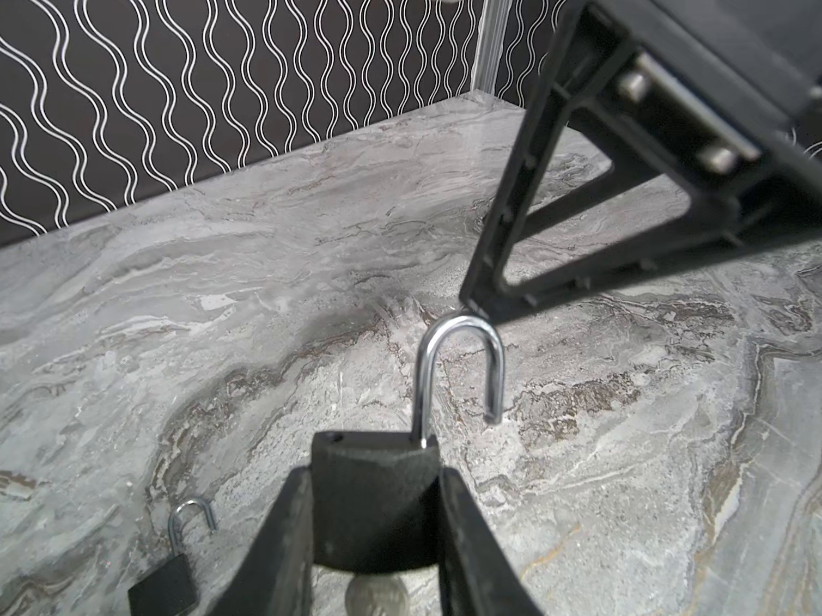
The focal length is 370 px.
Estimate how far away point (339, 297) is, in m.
0.378
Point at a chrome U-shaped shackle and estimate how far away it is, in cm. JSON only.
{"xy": [422, 386], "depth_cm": 10.1}
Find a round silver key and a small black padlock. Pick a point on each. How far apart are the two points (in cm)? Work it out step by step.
Round silver key: at (373, 599), depth: about 8.8 cm
Small black padlock: at (375, 523), depth: about 8.5 cm
Offset in the image plane: about 1.9 cm
Depth offset = 8.8 - 8.5 = 0.3 cm
Total distance = sqrt(offset in the image plane^2 + depth offset^2) = sqrt(1.9^2 + 0.3^2) = 1.9 cm
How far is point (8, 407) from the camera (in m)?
0.295
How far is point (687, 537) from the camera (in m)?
0.241
